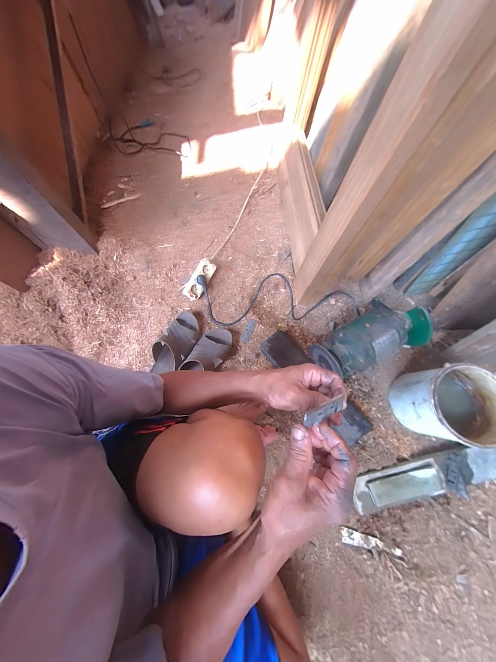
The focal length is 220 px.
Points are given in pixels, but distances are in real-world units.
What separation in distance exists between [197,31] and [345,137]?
213.3 centimetres

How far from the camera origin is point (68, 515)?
218 millimetres

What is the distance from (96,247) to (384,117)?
94.4cm

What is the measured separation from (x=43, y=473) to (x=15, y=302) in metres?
0.844

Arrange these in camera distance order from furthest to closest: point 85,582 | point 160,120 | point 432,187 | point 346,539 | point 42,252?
point 160,120 > point 42,252 > point 346,539 > point 432,187 > point 85,582

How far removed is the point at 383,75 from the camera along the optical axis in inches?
18.16

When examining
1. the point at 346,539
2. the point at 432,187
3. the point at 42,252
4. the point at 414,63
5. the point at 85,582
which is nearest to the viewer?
the point at 85,582

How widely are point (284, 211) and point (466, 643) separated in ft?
4.281

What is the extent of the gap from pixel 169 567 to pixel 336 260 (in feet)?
2.276

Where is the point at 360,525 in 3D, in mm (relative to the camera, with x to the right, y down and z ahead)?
(288, 499, 552)

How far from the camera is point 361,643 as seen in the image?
0.477 metres

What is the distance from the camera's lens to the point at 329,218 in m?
0.529

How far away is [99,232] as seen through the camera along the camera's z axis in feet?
3.005

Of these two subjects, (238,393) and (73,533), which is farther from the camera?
(238,393)

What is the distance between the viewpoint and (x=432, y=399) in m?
0.490

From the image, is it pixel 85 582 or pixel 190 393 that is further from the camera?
pixel 190 393

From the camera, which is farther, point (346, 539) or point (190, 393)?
point (346, 539)

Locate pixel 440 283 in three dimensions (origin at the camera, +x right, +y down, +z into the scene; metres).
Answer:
(0.663, -0.164, 0.742)

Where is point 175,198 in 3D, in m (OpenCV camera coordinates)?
(-0.354, -0.649, 1.053)

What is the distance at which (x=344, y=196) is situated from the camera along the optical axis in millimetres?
466

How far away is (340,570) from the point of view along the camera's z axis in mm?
522

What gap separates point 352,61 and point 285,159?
0.318 meters

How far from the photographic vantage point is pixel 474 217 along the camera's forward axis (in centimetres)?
51.2
